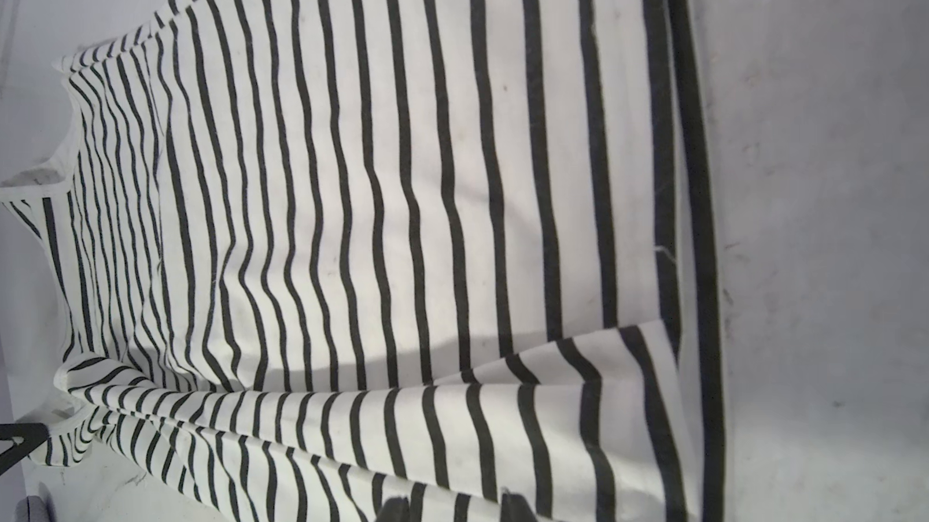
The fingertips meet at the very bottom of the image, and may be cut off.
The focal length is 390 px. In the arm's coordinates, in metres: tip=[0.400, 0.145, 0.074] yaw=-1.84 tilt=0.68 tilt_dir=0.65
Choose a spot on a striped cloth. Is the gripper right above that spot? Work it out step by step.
Striped cloth: at (354, 199)
Going straight down, the gripper lands at: (514, 446)
Error right in the image ~ -0.080 m
Error up in the image ~ 0.083 m
Image right, in the arm's axes = (cos(yaw), sin(yaw)) = (cos(-1.84), sin(-1.84)) = (-0.266, -0.964)
Image up, in the arm's axes = (-sin(yaw), cos(yaw)) = (0.964, -0.266)
Move = error right * image right + error up * image up = -0.080 * (-0.266, -0.964) + 0.083 * (0.964, -0.266) = (0.101, 0.055) m
Target = tip + move = (0.400, 0.145) + (0.101, 0.055) = (0.501, 0.200) m
Length of the move = sqrt(0.101**2 + 0.055**2) = 0.115 m
Lined up (within 0.02 m)? 0.115 >= 0.02, so no
